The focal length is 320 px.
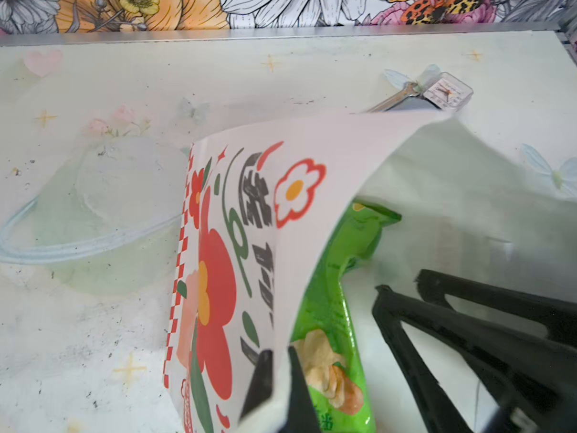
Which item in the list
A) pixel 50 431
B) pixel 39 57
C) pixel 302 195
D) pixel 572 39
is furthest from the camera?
pixel 572 39

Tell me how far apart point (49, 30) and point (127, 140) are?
245 millimetres

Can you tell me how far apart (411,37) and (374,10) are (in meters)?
0.082

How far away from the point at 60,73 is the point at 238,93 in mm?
257

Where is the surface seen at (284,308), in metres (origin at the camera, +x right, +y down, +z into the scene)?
(-0.002, 0.023, 0.092)

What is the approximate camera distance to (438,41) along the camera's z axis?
22.46 inches

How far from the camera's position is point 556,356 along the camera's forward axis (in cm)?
11.7

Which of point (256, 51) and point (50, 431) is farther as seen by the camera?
point (256, 51)

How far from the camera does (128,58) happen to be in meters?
0.463

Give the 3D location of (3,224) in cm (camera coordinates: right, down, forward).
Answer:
(-33.4, 0.8, 36.7)

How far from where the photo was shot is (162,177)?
0.413 m

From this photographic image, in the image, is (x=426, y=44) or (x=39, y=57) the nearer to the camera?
(x=39, y=57)

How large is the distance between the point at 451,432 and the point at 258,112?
0.413 meters

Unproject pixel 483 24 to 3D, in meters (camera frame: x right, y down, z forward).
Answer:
(0.391, -0.363, 0.628)

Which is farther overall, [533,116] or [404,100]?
[533,116]

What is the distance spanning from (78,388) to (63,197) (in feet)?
0.662

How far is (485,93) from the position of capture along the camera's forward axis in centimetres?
54.5

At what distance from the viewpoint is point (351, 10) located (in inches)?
21.53

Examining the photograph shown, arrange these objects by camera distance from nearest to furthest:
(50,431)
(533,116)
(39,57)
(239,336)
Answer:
(239,336)
(50,431)
(39,57)
(533,116)

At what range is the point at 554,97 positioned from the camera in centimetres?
56.6

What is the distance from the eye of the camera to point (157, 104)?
44.6 centimetres

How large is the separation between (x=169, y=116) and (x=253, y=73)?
0.145 meters

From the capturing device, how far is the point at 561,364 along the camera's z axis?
4.50 inches
